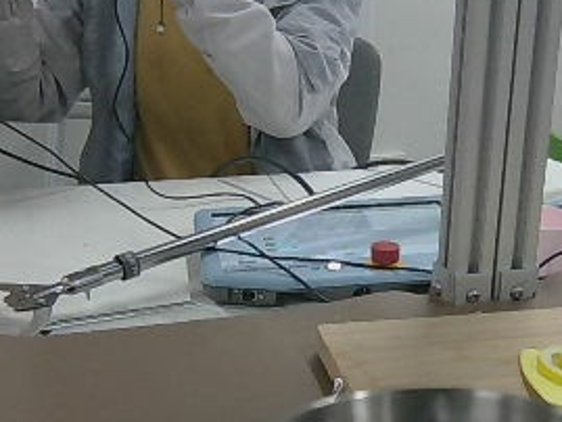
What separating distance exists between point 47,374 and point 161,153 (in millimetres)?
857

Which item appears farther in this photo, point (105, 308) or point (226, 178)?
point (226, 178)

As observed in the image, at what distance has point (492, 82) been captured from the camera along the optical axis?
23.70 inches

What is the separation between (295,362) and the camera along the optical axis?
576 mm

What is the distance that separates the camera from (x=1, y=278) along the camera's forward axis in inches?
38.27

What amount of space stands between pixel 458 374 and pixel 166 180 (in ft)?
3.050

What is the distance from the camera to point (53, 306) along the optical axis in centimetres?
87.4

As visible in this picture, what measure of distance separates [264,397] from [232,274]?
39.1cm

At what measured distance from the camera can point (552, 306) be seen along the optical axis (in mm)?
637

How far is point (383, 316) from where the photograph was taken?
62.7cm

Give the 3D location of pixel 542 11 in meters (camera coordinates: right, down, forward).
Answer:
(0.160, -0.122, 0.596)

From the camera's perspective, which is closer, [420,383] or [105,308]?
[420,383]

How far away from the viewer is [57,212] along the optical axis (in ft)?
3.865

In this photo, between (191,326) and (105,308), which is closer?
(191,326)

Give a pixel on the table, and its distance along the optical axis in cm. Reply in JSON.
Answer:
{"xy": [101, 418], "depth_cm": 51.4}

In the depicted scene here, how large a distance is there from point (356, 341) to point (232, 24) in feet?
2.350

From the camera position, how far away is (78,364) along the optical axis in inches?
22.60

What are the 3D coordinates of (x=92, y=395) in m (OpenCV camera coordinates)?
(-0.103, 0.102, 0.539)
